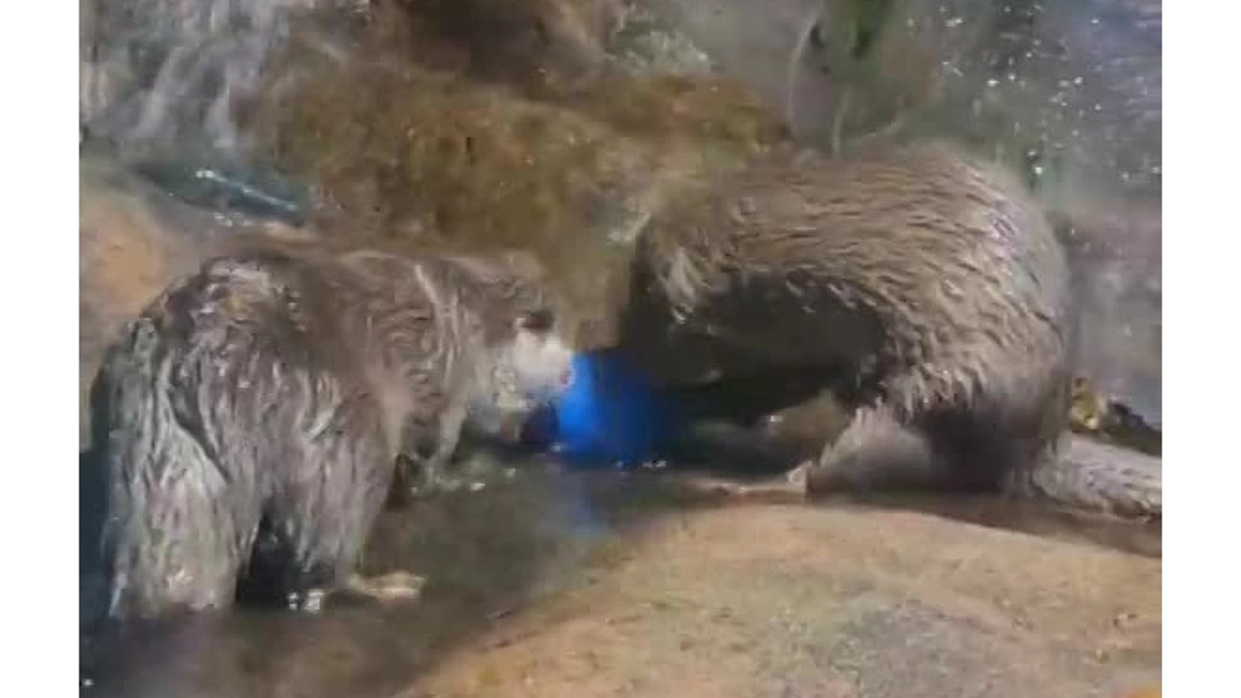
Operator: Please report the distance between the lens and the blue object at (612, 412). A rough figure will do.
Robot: Approximately 8 ft.
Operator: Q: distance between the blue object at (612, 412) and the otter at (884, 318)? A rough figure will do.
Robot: About 1 ft, straight-line.
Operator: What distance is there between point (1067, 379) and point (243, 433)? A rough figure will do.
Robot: About 3 ft.
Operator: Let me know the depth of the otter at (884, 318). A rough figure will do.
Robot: Depth: 8 ft.
